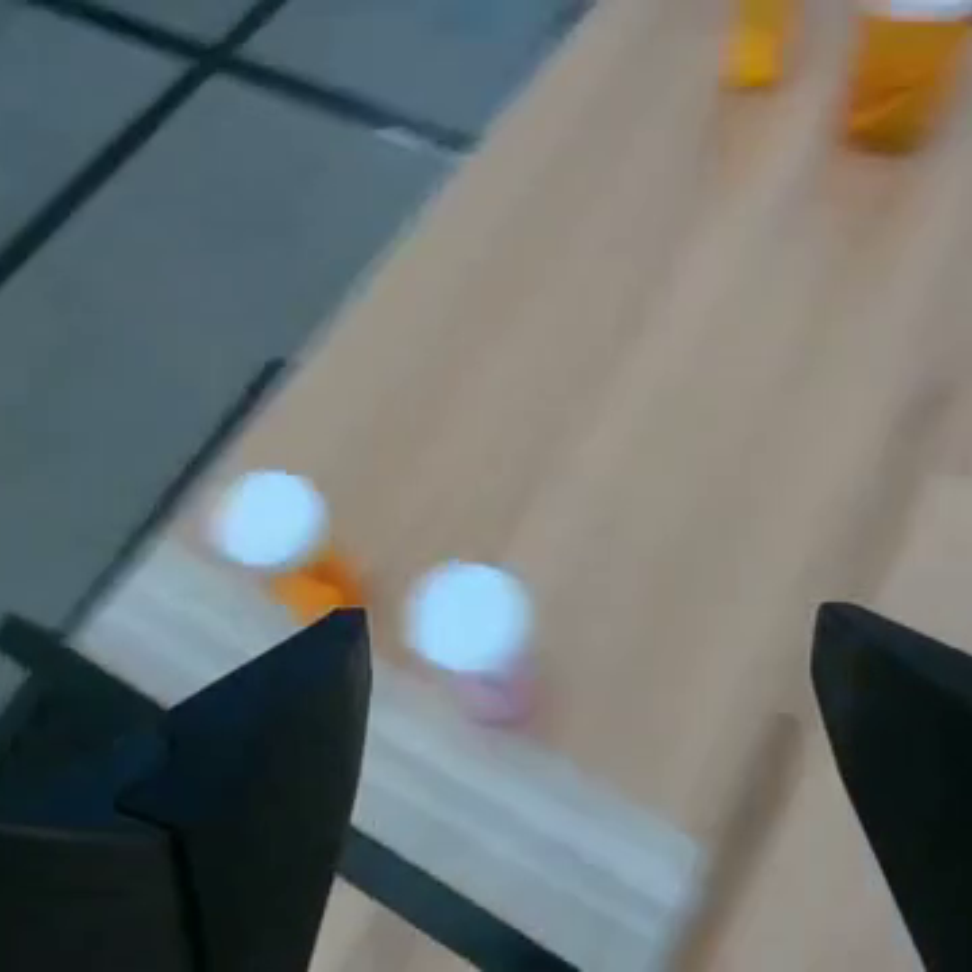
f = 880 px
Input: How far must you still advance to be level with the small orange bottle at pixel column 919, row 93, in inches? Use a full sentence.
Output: Ignoring sideways offset, the small orange bottle at pixel column 919, row 93 is ahead of the fingertips along the gripper's pointing direction by 9.9 inches.
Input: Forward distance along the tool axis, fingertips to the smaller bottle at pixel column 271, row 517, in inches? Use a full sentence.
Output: The approach depth from the fingertips to the smaller bottle at pixel column 271, row 517 is about 4.1 inches.
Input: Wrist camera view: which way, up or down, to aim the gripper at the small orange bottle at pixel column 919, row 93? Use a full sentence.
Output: The gripper, to aim squarely at the small orange bottle at pixel column 919, row 93, must move in the image up.
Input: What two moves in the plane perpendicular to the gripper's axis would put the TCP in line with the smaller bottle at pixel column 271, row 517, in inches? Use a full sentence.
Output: The alignment correction needed for the smaller bottle at pixel column 271, row 517 in the end effector's frame is 2.8 inches left and 0.9 inches down.
